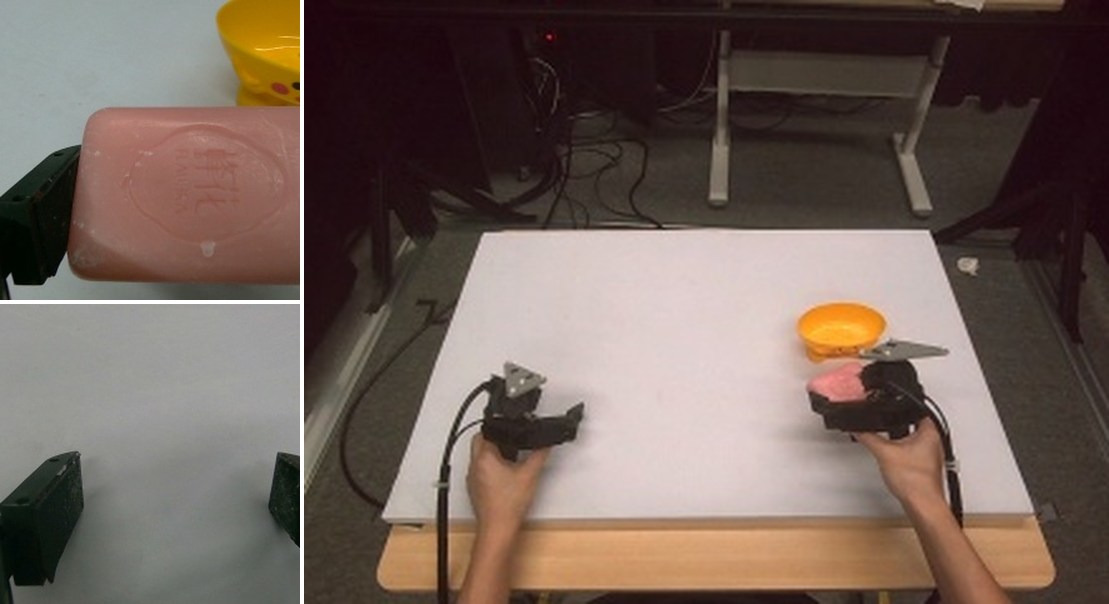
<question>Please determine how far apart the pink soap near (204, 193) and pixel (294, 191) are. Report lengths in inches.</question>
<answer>about 1.0 inches</answer>
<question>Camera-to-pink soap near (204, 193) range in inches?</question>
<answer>about 2.9 inches</answer>
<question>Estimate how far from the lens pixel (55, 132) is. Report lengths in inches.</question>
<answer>about 8.1 inches</answer>
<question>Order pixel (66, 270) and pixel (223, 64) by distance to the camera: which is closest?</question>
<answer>pixel (66, 270)</answer>
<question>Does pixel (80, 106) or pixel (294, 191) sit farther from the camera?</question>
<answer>pixel (80, 106)</answer>
